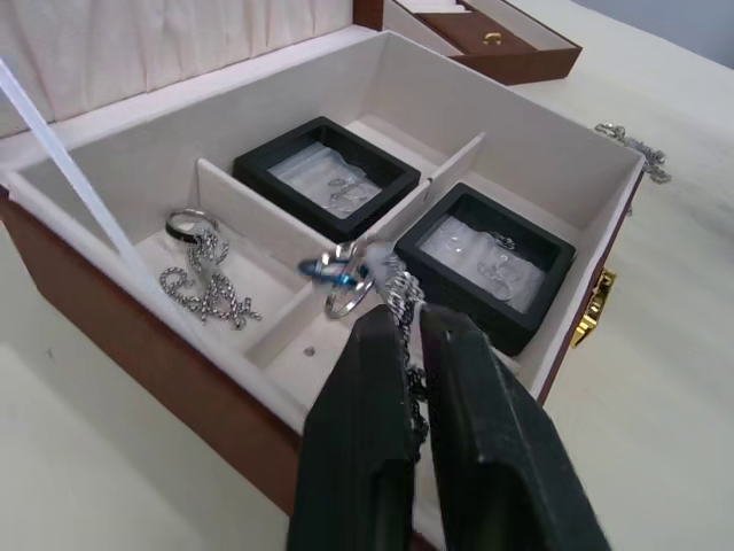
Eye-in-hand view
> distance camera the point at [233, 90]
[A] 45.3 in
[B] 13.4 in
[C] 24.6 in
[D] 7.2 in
[D] 7.2 in
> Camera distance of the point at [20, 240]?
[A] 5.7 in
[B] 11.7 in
[A] 5.7 in
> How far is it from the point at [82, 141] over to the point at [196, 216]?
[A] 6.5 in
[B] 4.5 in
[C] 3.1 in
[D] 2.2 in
[D] 2.2 in
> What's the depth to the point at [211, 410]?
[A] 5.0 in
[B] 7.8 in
[A] 5.0 in
